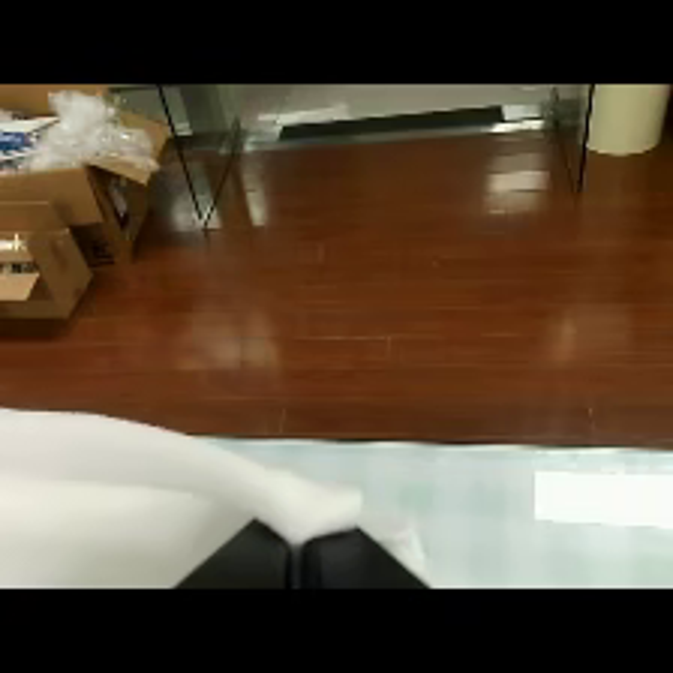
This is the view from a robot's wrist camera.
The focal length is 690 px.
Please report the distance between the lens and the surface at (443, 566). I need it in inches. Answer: 27.9
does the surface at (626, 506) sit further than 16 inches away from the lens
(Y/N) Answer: Y.
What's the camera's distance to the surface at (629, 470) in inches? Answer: 29.5
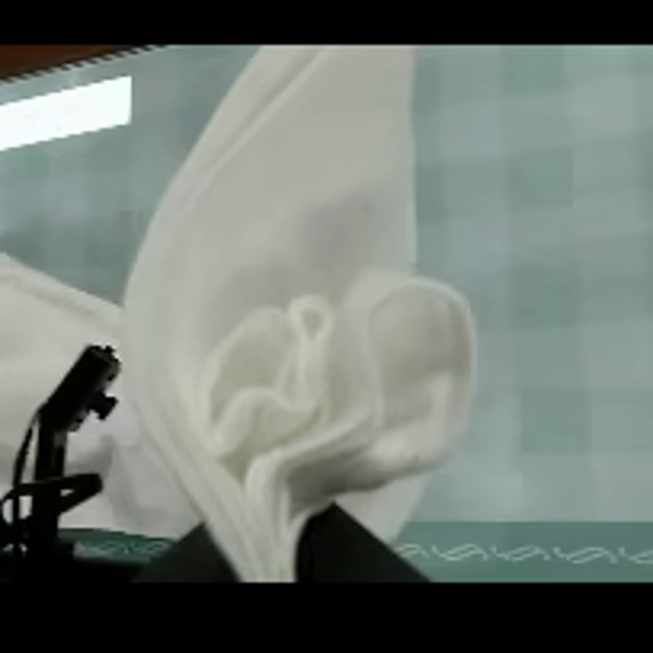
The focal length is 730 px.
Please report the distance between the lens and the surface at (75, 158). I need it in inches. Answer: 23.5
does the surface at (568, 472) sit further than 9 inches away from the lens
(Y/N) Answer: Y.
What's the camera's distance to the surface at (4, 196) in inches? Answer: 24.0
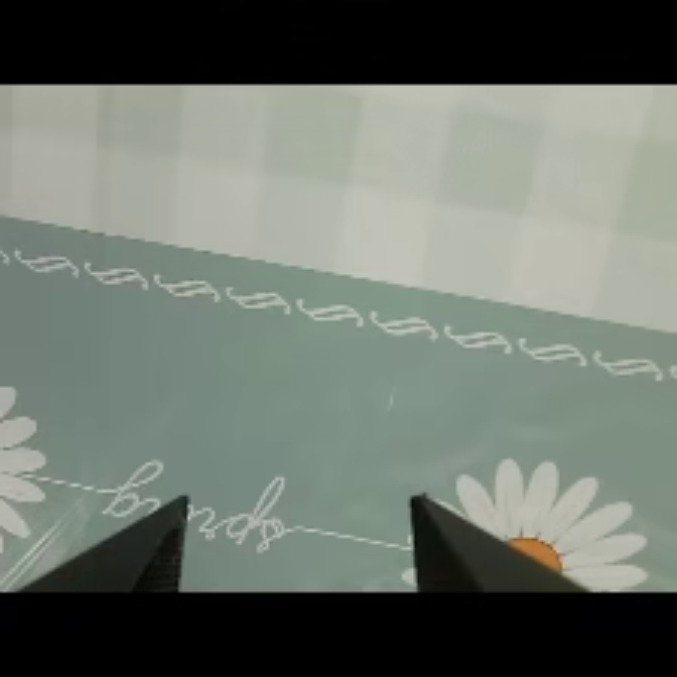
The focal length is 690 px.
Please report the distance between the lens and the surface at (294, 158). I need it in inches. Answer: 12.8
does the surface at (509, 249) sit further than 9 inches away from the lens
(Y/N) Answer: Y.
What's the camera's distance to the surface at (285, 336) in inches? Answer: 13.7
